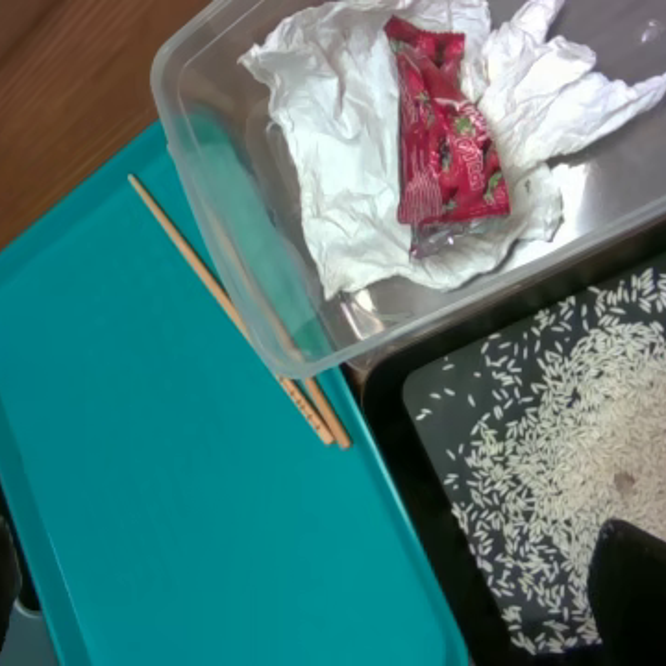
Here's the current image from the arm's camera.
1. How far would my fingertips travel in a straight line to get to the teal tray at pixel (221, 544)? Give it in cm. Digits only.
32.8
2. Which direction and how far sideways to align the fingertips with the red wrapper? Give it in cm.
right 7.1
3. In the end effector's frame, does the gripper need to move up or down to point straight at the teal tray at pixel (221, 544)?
down
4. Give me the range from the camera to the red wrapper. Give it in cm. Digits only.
29.0
